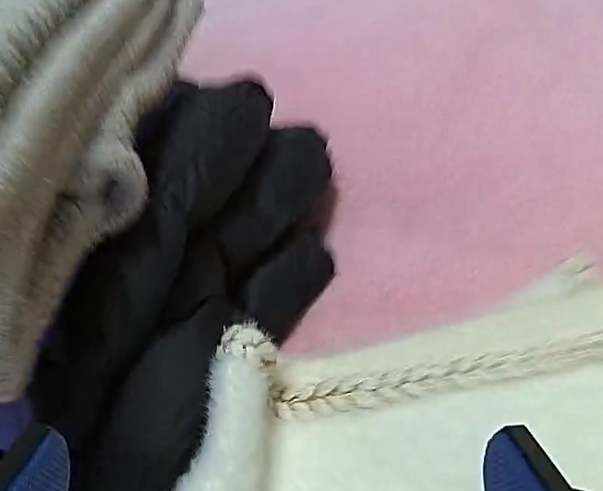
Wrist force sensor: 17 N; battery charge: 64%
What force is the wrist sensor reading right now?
The wrist force sensor reads 17 N.
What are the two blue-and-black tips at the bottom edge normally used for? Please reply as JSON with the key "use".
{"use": "gripping and holding objects"}
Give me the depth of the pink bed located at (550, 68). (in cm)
Around 37.7cm.
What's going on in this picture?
It is a close-up of several soft materials in different colours lying together, seen from just above.
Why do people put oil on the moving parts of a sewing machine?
Oil reduces friction and wear so that the parts move smoothly.
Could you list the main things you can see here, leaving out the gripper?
Fluffy beige cloth, black finger-like padded item, cream fabric with braided trim, pink surface
